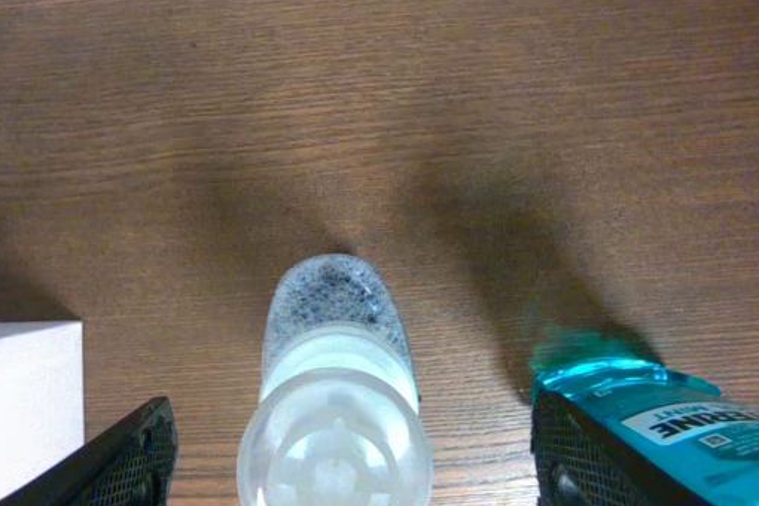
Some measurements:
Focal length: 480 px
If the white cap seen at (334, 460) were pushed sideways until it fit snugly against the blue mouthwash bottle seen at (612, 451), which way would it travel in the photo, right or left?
Right

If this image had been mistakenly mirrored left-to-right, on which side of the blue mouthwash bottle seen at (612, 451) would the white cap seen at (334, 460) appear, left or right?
Right

